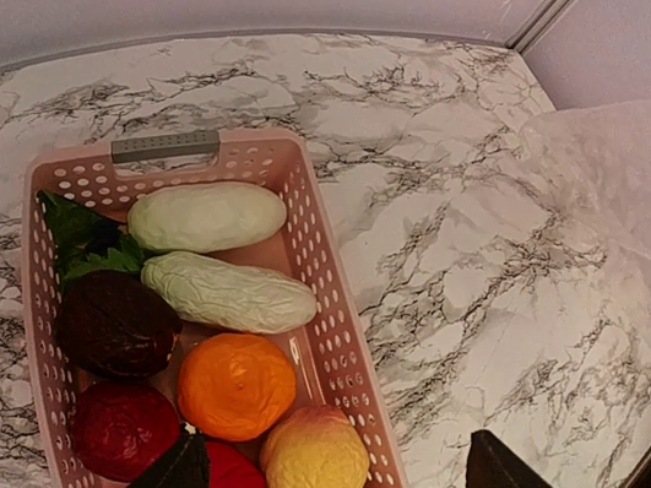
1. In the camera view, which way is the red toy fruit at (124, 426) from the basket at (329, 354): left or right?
Left.
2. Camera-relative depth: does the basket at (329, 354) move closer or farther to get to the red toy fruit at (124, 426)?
Closer.
